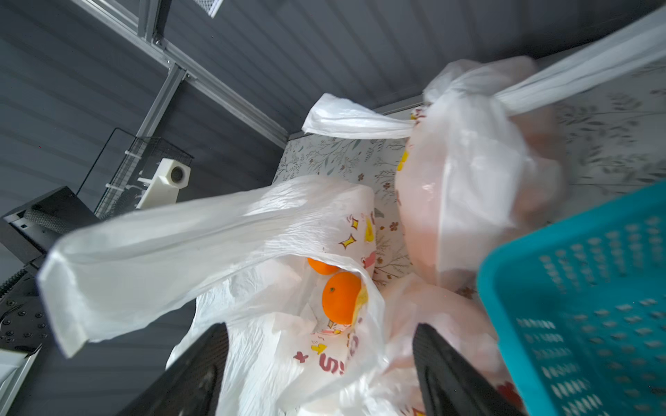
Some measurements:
Query: What's the depth to the point at 200,385? Write numbers in words.
Result: eight centimetres
Query: Please compare the point at 206,98 and the point at 347,125 and say which is nearer to the camera.
Result: the point at 347,125
Query: Camera-to-point at 164,72 range? Write numbers in words.
Result: sixty-seven centimetres
Query: Quick one: depth of the point at 222,91? Write numbers in words.
Result: seventy-four centimetres
Query: Please report the distance between the lens and the point at 536,181. Write numbers in words.
Result: twenty centimetres
Query: At what distance from the camera does the point at 424,251 appear? Write numbers in words.
Result: twenty-seven centimetres
